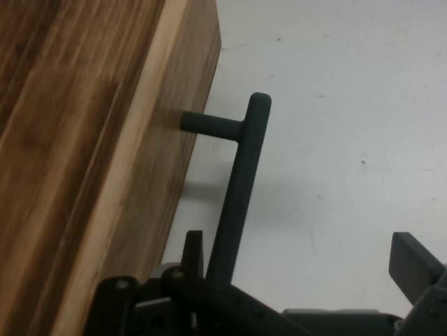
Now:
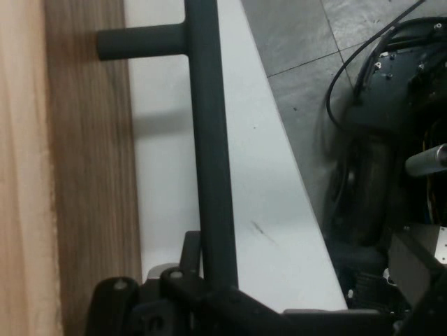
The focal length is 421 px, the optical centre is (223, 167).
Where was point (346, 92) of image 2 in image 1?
out of view
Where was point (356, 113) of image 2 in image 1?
out of view
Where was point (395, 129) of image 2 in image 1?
out of view
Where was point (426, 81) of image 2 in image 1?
out of view
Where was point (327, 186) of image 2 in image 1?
out of view
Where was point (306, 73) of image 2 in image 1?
out of view
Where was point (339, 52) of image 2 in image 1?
out of view
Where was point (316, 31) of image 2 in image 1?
out of view
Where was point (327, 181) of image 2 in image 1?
out of view
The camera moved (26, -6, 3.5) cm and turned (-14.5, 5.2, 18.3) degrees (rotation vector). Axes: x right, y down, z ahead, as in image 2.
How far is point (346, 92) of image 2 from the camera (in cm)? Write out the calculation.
Match in image 1: out of view, so can't triangulate
Depth ≈ 77.4 cm
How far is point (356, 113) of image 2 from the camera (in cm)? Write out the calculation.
Match in image 1: out of view, so can't triangulate
Depth ≈ 65.7 cm
